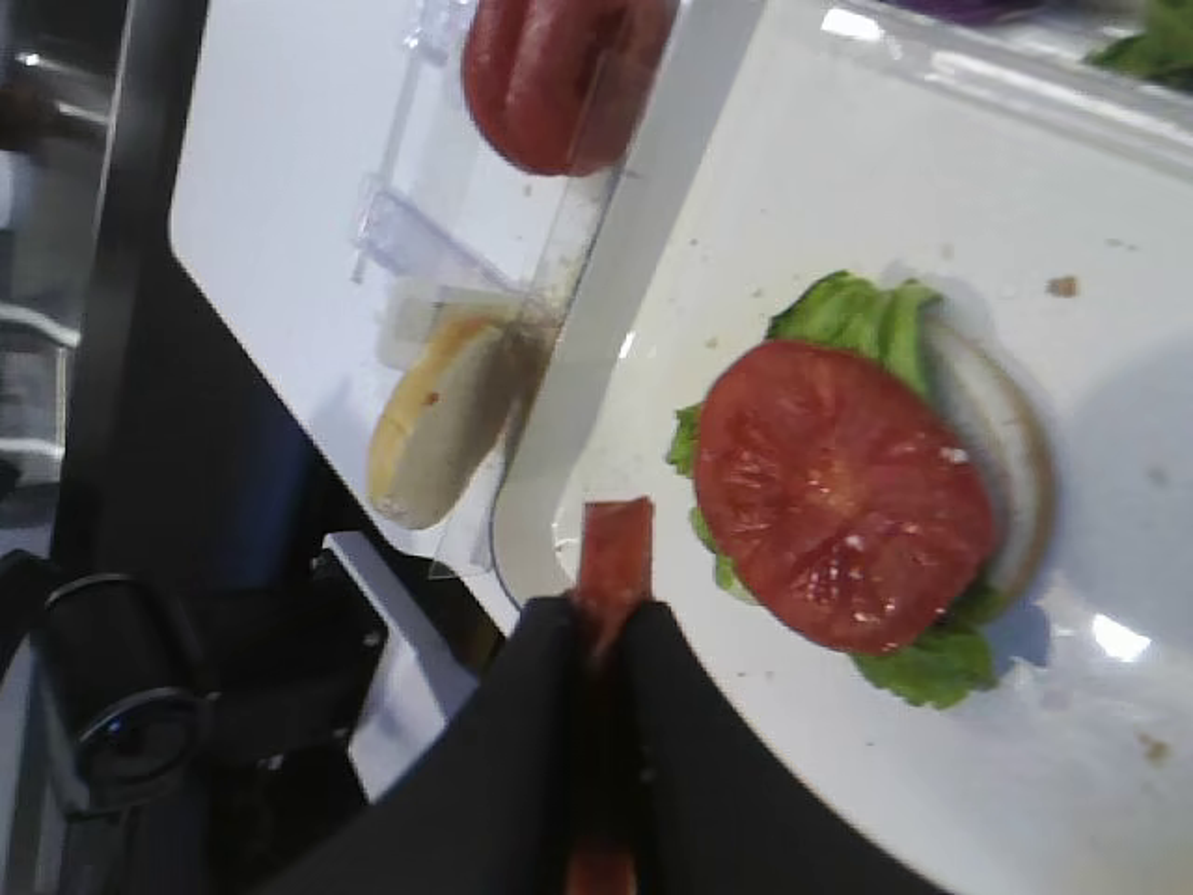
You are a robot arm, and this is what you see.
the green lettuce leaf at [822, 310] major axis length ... 0.025 metres
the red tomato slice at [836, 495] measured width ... 0.081 metres
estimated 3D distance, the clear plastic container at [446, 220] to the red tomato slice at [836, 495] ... 0.262 metres
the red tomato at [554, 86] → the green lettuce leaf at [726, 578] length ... 0.170 metres
